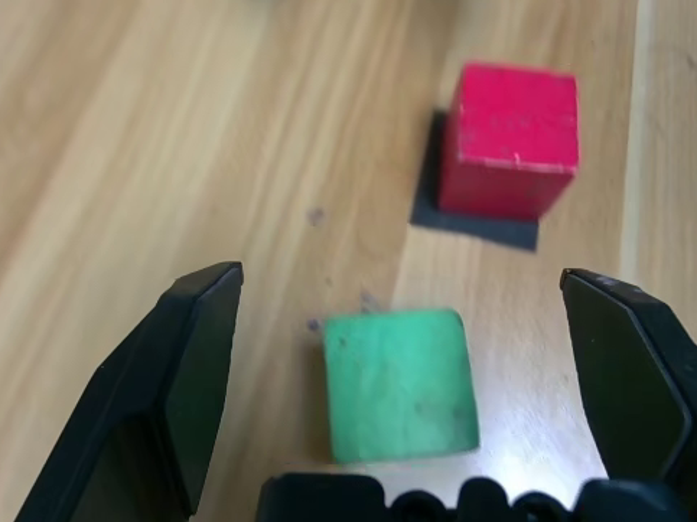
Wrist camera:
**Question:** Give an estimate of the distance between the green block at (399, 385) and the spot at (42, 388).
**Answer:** 4.8 inches or so.

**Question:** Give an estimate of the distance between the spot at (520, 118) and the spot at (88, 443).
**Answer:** 6.3 inches or so.

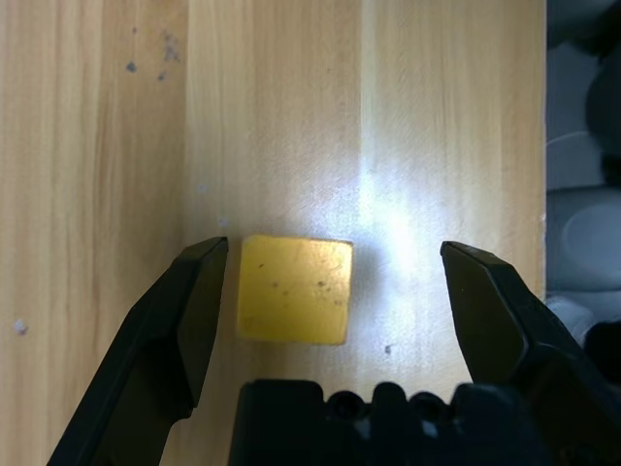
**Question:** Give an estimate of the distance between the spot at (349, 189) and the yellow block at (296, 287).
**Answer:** 2.5 inches or so.

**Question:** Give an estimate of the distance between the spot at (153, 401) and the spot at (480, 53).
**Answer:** 7.4 inches or so.

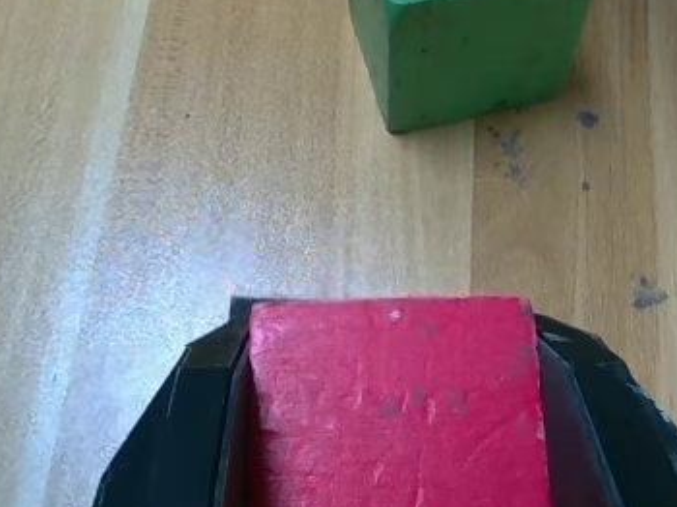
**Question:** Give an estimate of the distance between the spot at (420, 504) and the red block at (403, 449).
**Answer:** 0.3 inches or so.

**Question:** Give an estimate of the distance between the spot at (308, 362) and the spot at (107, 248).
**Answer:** 3.0 inches or so.

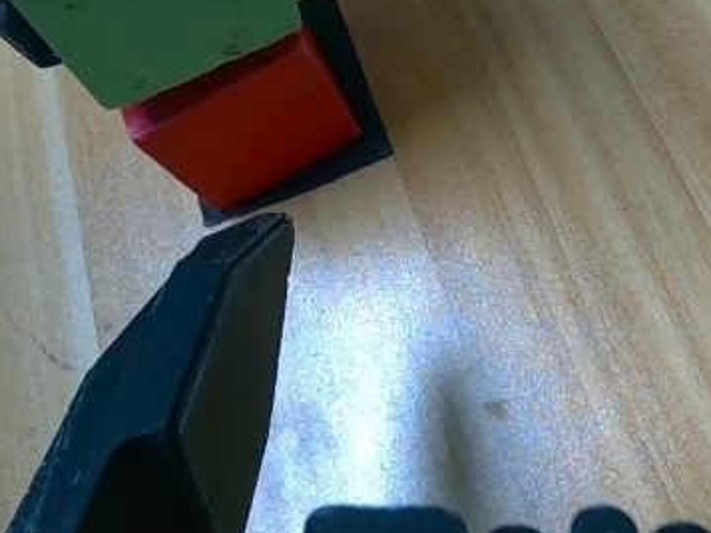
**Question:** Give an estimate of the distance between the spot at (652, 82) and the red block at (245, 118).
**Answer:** 3.6 inches or so.

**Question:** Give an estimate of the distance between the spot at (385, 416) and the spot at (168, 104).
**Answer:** 3.0 inches or so.

